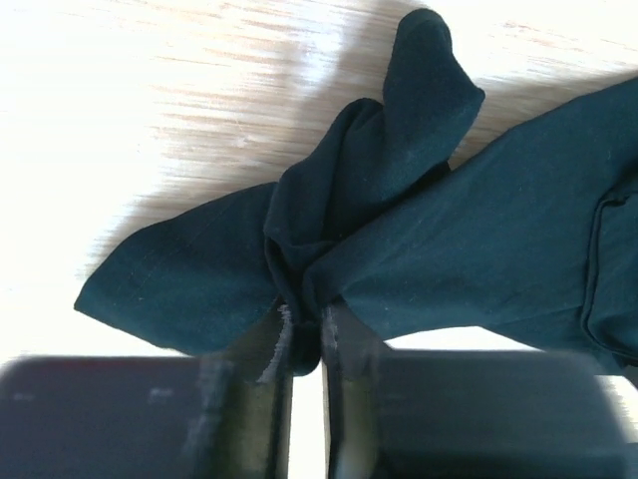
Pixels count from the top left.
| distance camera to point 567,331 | 27 centimeters. |
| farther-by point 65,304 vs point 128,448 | 17 centimeters. |
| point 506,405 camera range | 3 centimeters. |
